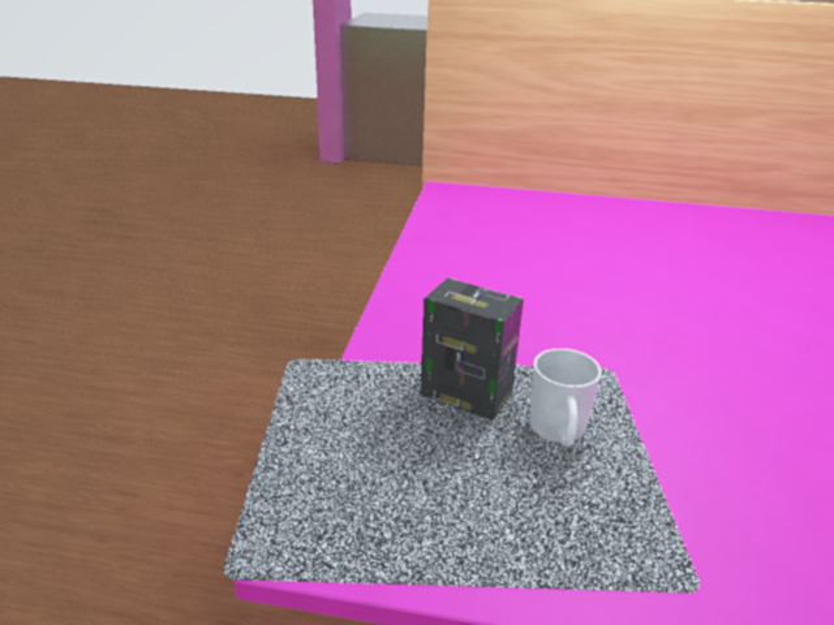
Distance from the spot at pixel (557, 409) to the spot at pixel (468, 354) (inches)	4.9 in
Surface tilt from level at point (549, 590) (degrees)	4°
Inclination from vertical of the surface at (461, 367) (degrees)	0°
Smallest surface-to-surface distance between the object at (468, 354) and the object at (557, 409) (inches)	1.3 in
